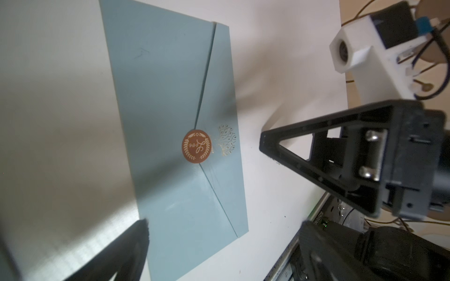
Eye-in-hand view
Taken left-right from the claw, the envelope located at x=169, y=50 is located 4.5 centimetres left.
Taken left-right from the claw, the round copper sticker is located 2.7 centimetres left.
Along the camera's viewing axis, the envelope is 12.9 centimetres out.
Measured along the approach axis, the fingertips are short of the round copper sticker by 6.8 centimetres.
